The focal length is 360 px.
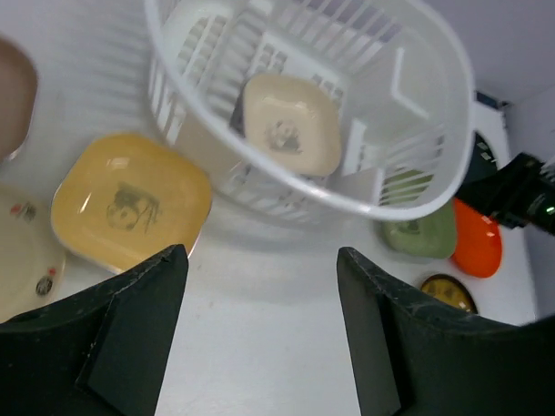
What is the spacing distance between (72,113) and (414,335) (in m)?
0.430

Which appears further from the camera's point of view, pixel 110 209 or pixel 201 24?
pixel 201 24

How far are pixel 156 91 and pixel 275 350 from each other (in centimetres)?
32.7

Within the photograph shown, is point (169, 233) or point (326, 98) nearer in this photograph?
point (169, 233)

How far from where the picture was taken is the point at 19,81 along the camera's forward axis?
365mm

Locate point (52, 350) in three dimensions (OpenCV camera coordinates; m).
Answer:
(-0.040, 0.025, 0.062)

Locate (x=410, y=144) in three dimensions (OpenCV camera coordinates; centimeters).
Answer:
(19.8, -9.5, 53.3)

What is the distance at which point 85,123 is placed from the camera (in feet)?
1.291

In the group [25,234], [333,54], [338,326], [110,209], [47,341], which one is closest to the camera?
[47,341]

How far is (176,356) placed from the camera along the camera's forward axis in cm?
37.7

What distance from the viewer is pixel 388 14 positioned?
1.582 feet

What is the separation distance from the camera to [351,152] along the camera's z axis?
20.49 inches

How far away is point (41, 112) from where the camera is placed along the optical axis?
0.376 m

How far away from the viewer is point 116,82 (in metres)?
0.420

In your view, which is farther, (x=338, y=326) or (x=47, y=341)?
(x=338, y=326)

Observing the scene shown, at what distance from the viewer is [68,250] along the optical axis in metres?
0.356

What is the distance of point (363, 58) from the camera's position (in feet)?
1.893

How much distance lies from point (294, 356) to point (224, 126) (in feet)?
0.978

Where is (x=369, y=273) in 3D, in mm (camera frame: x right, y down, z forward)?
(28, 20, 109)

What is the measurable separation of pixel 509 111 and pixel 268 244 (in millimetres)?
744

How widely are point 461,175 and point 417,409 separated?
1.304 ft

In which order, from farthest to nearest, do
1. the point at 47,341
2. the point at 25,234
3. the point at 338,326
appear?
the point at 338,326
the point at 25,234
the point at 47,341

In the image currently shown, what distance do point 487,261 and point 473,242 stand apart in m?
0.043
